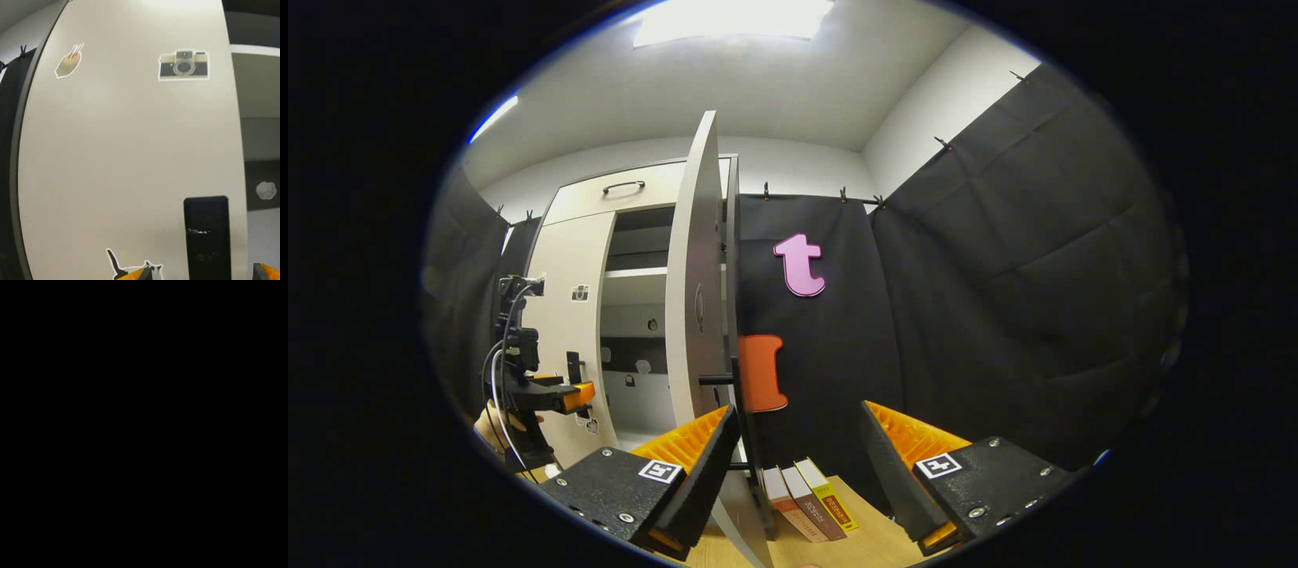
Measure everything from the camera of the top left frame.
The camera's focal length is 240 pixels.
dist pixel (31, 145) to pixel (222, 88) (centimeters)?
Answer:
approximately 21.3 centimeters
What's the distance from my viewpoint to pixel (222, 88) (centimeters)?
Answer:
approximately 19.8 centimeters
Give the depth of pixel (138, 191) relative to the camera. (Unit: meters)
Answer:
approximately 0.192 meters
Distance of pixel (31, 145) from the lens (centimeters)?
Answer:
approximately 24.8 centimeters
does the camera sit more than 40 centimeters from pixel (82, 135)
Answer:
no
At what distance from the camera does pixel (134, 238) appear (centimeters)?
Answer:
approximately 18.2 centimeters
